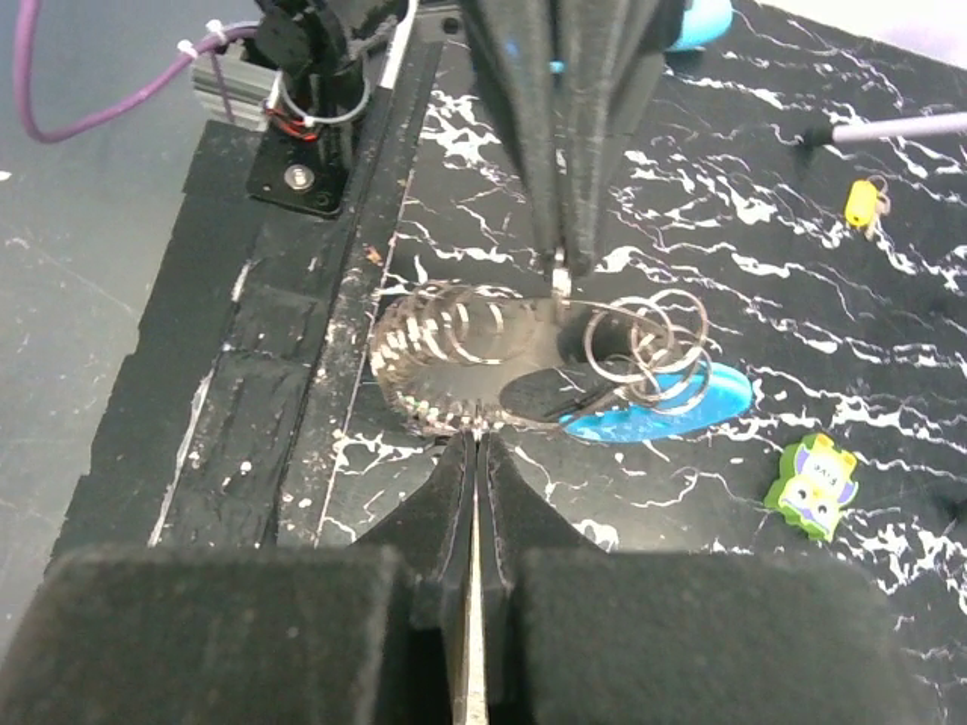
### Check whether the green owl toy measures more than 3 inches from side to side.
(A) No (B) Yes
A

